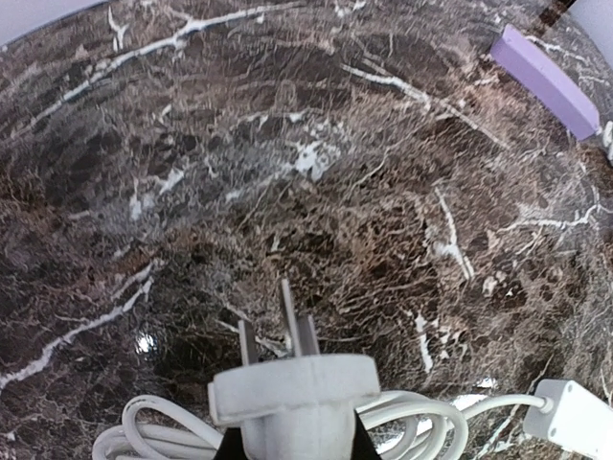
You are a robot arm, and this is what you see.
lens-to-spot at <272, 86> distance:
227 mm
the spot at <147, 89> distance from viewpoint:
212 mm
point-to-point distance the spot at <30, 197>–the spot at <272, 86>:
196 mm
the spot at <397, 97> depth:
243 mm
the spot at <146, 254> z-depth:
184 mm
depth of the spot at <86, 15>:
226 mm
